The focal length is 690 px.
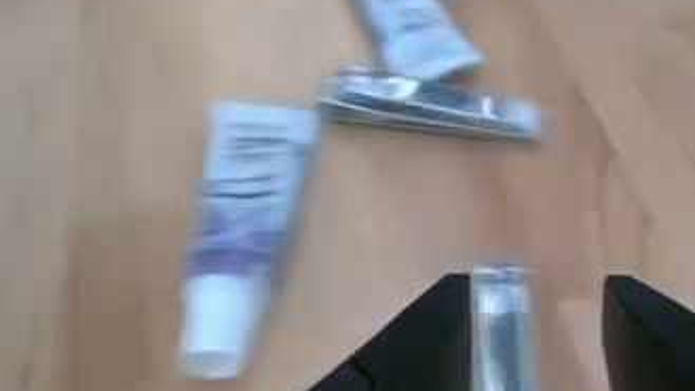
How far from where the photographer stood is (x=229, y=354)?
0.607ft

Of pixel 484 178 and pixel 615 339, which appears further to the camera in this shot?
pixel 484 178

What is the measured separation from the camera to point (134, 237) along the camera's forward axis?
22.5cm

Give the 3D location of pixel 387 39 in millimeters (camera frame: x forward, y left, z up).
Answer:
(267, -16, 61)

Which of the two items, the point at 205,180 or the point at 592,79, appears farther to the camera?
the point at 592,79

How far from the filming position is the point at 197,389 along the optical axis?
195 mm

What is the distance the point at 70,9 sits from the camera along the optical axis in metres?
0.288

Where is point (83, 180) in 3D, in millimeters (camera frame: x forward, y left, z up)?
(238, 82, 5)

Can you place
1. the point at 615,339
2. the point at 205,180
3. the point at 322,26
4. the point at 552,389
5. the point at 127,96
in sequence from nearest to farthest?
the point at 615,339, the point at 552,389, the point at 205,180, the point at 127,96, the point at 322,26

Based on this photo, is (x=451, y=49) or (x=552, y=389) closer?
(x=552, y=389)

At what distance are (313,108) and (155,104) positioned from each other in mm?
55

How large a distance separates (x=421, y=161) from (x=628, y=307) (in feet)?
0.520

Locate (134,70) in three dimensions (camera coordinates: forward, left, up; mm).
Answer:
(268, 76, 46)

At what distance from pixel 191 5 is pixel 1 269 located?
127 millimetres

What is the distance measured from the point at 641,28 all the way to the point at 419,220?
0.486 ft

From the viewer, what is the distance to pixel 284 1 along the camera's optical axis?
29.4cm

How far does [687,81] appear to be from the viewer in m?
0.268

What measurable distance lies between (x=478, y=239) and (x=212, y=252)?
0.270 ft

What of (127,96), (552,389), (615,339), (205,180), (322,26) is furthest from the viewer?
(322,26)

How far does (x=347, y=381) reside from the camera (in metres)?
0.073

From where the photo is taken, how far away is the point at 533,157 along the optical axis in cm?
24.3

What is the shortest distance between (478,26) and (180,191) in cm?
13.9

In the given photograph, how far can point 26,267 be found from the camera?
0.219m
